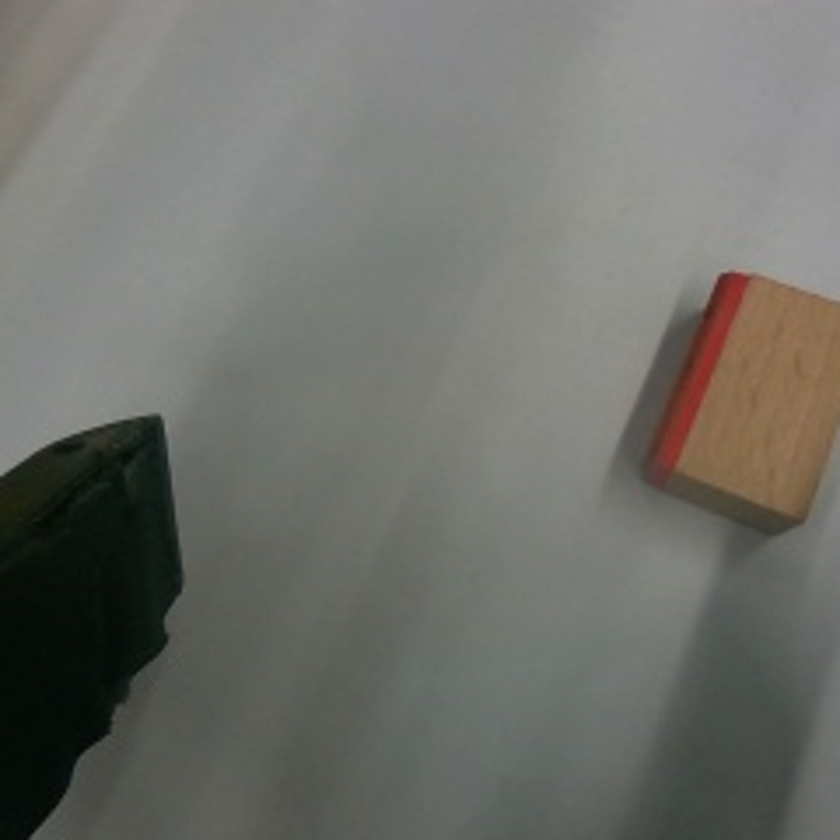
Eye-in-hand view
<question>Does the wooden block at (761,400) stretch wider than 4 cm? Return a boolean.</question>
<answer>False</answer>
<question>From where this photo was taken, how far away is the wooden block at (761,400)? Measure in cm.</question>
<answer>11.5</answer>
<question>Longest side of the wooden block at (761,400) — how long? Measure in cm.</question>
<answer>3.7</answer>
